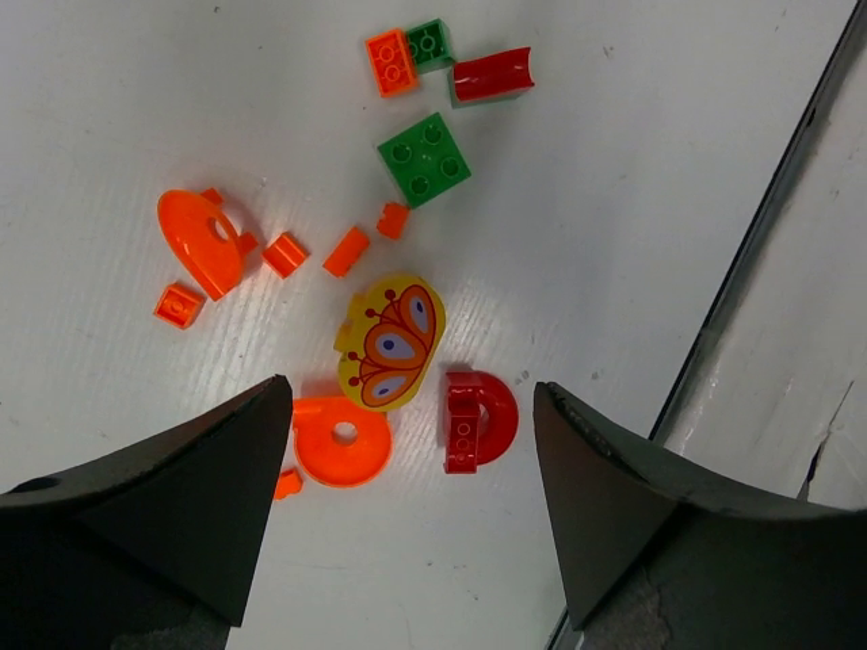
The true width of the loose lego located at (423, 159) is 31 mm.
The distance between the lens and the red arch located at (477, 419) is 264 mm.
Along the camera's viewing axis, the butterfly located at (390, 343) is 238 mm out.
